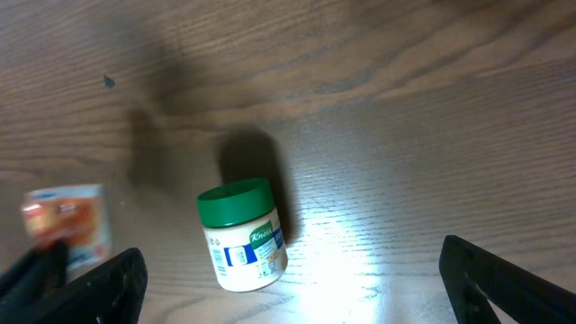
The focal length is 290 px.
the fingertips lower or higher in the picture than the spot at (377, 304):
higher
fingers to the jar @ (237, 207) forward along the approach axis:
12.3 centimeters
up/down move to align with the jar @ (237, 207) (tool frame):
5.8 centimeters down
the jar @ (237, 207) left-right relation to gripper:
left
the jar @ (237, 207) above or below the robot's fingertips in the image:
above
